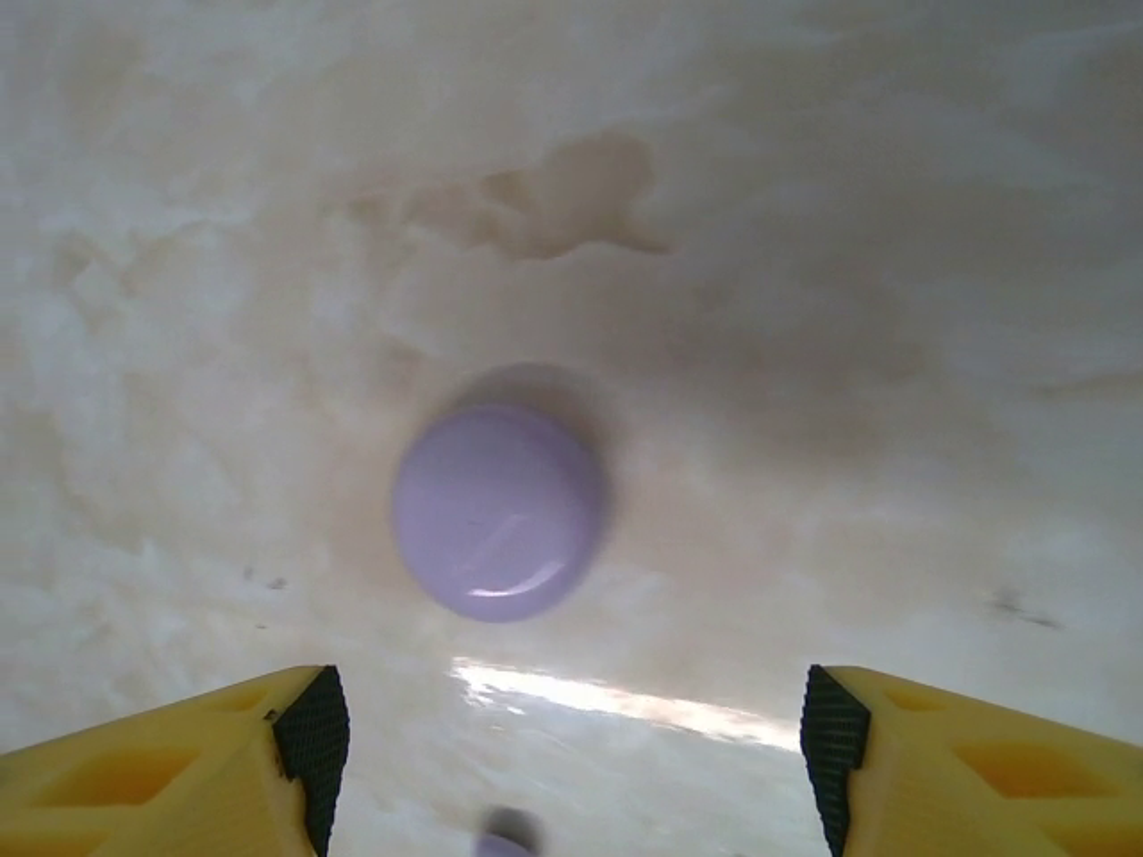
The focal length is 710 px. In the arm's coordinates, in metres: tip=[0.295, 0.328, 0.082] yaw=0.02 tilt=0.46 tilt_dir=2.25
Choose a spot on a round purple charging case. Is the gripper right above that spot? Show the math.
Round purple charging case: at (497, 495)
Spot straight below the gripper: (665, 562)
Gap right in the picture ≈ -0.033 m
Gap up in the picture ≈ 0.018 m
Picture right, in the arm's axes = (cos(yaw), sin(yaw)) = (cos(0.02), sin(0.02)) = (1.000, 0.020)
Picture up, in the arm's axes = (-sin(yaw), cos(yaw)) = (-0.020, 1.000)
Move = gap right × picture right + gap up × picture up = -0.033 × (1.000, 0.020) + 0.018 × (-0.020, 1.000) = (-0.033, 0.017) m
Target = tip + move = (0.295, 0.328) + (-0.033, 0.017) = (0.262, 0.345) m
Distance to move = √((-0.033)² + 0.017²) = 0.037 m
Lined up (within 0.02 m)? 0.037 ≥ 0.02, so no
